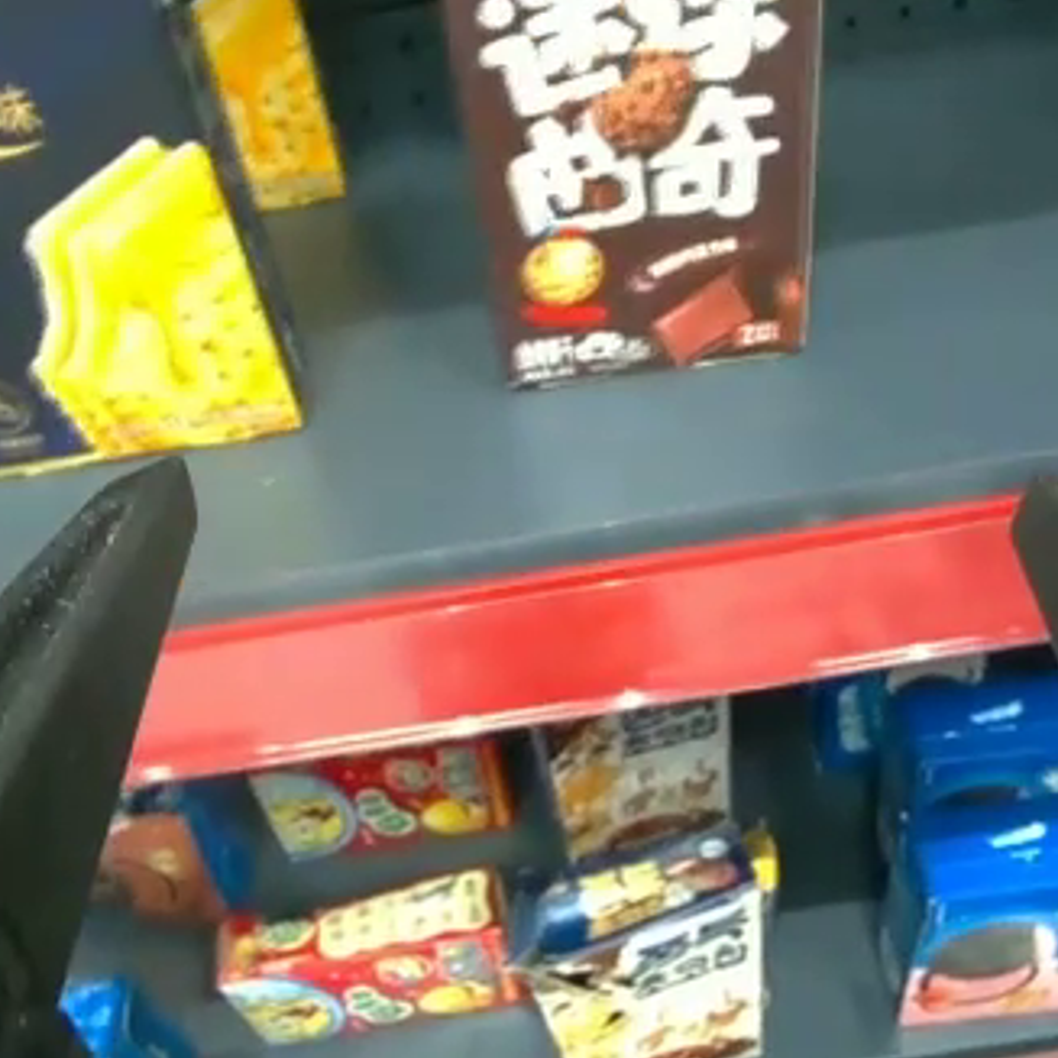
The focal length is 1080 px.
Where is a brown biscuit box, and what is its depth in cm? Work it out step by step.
Location: (639, 160)
Edges: (477, 177), (813, 177)
Apparent span = 813 − 477 = 336 px
Physical span ≈ 9.0 cm
Depth = focal length × physical span / apparent span = 1080 × 9.0 / 336 = 28.9 cm
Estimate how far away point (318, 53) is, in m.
0.456
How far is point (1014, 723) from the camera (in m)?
0.549
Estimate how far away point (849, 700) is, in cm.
64.3
